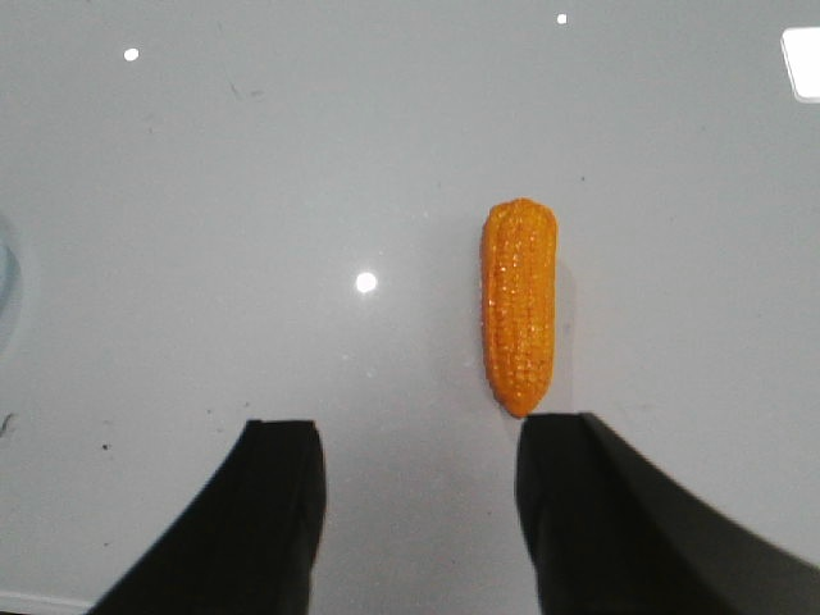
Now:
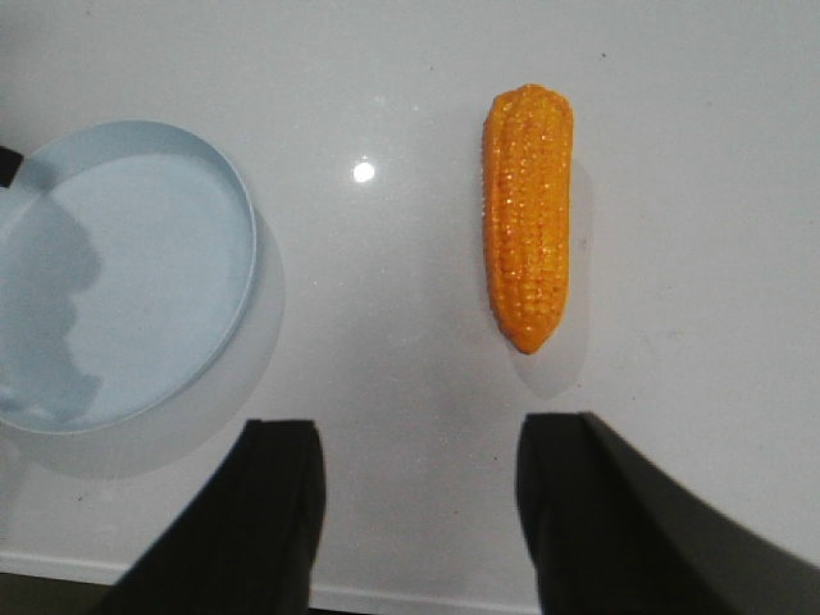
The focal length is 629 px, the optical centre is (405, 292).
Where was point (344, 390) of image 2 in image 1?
[354, 450]
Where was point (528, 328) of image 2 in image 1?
[519, 394]
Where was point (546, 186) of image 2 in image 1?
[534, 277]
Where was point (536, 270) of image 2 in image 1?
[526, 345]
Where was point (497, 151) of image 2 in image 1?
[494, 248]
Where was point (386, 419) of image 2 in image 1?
[391, 477]
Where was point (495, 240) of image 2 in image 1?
[491, 319]
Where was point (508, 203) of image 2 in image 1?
[502, 289]
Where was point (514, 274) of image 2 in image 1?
[507, 348]
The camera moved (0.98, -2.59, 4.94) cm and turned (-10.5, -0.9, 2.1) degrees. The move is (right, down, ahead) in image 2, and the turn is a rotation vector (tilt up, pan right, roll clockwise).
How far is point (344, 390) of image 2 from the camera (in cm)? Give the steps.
Match in image 1: (354, 450)
Lens distortion: small
Without the rotation = (354, 450) rotated by (10.5, 0.9, -2.1) degrees = (369, 333)
Parallax in y = 333 - 390 = -57 px
Pixels from centre = 333 - 292 = 41 px
Depth = (focal length * move down - pixels from centre * move ahead) / parallax = (629 * (-2.59) - 41 * 4.94) / (-57) = (-1629.11 - 202.54) / (-57) = -1831.65 / (-57) = 32.1 cm
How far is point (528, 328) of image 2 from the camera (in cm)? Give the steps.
Match in image 1: (519, 394)
Lens distortion: small
Without the rotation = (519, 394) rotated by (10.5, 0.9, -2.1) degrees = (529, 274)
Parallax in y = 274 - 328 = -54 px
Pixels from centre = 274 - 292 = -18 px
Depth = (focal length * move down - pixels from centre * move ahead) / parallax = (629 * (-2.59) - (-18) * 4.94) / (-54) = (-1629.11 - (-88.92)) / (-54) = -1540.19 / (-54) = 28.5 cm
